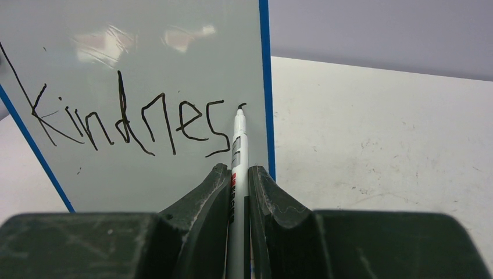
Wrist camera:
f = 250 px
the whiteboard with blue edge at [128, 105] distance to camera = 7.7 in
